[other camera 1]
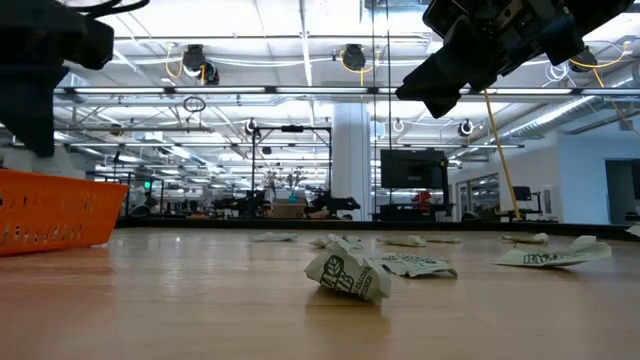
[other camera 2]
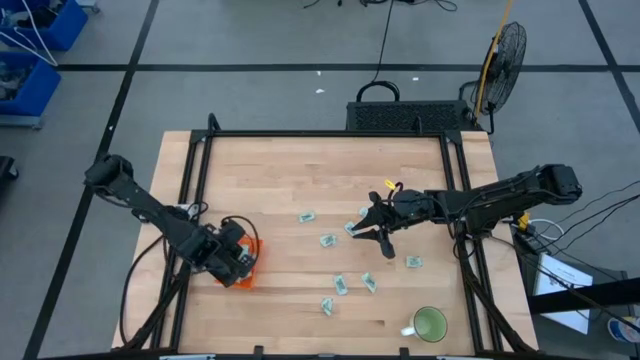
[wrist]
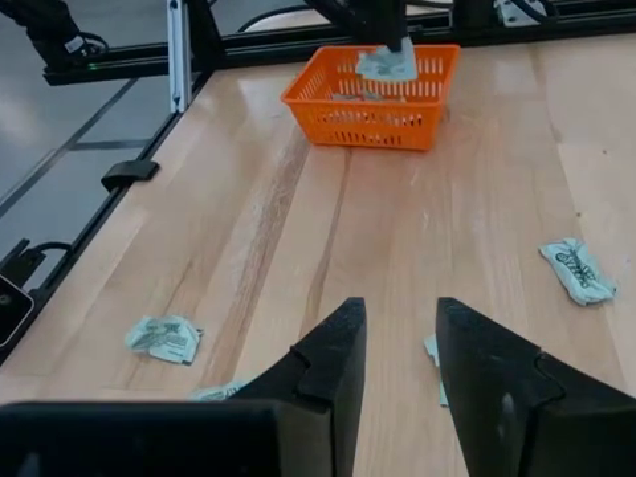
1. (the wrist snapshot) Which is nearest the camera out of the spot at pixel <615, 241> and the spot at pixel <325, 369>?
the spot at pixel <325, 369>
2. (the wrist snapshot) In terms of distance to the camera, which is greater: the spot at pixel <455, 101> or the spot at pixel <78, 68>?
the spot at pixel <78, 68>
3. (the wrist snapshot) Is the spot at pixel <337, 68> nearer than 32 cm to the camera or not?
no
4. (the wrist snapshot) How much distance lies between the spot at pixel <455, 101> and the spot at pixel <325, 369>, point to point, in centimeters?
approximately 44.0 cm
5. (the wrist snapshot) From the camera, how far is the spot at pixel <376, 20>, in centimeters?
approximately 36.2 cm
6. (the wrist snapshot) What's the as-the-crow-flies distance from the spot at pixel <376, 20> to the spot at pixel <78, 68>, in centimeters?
approximately 53.2 cm
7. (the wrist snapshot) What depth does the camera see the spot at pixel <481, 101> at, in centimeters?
approximately 43.8 cm
